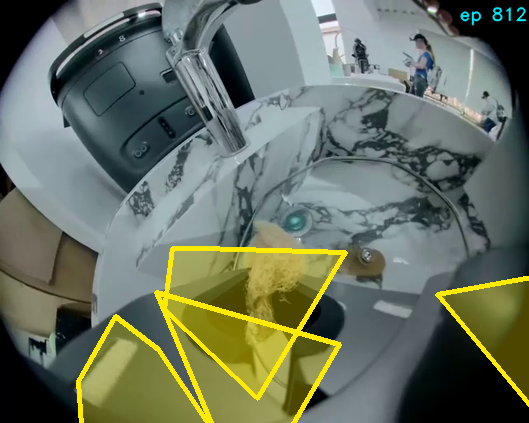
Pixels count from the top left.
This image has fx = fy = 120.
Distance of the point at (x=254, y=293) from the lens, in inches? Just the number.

3.4

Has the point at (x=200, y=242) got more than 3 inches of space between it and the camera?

yes

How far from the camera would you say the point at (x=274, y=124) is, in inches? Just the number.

7.4

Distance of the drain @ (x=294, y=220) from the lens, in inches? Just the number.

8.7

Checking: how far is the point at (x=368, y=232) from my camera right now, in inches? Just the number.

6.2

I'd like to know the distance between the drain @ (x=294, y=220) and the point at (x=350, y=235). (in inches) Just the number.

3.8

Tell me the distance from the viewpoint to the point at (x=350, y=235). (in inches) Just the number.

6.6

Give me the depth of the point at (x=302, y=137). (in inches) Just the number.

7.6

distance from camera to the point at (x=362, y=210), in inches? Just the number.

7.2

